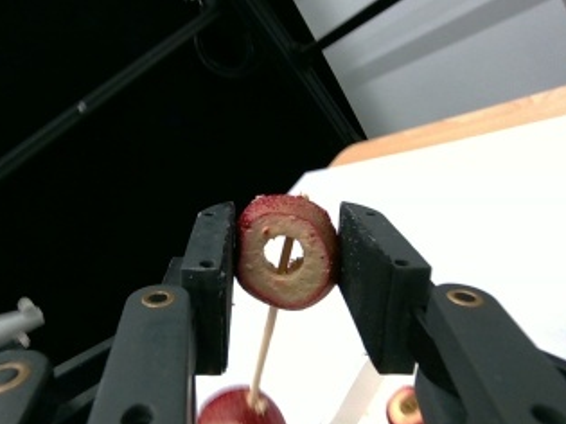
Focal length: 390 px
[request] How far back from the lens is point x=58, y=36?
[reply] 4.0 feet
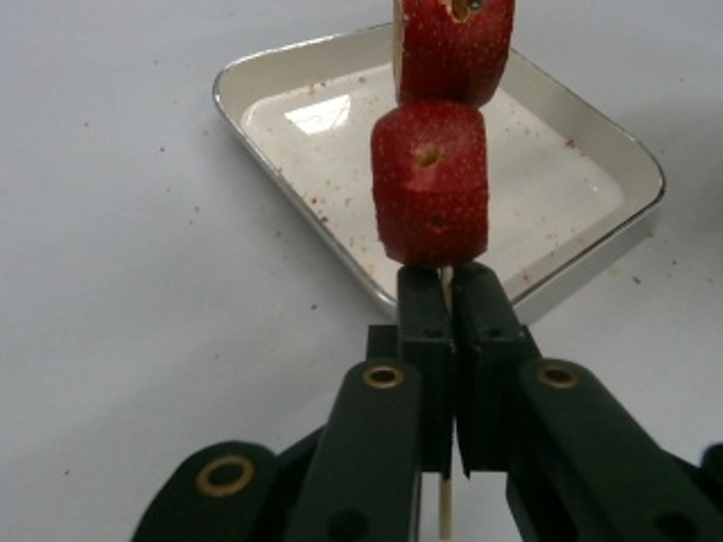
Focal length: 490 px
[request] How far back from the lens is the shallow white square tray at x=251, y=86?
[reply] 0.7 feet
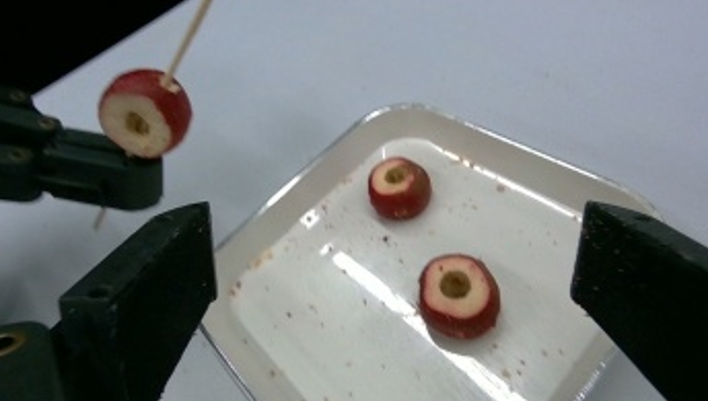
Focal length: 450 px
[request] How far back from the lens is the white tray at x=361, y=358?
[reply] 0.6 feet
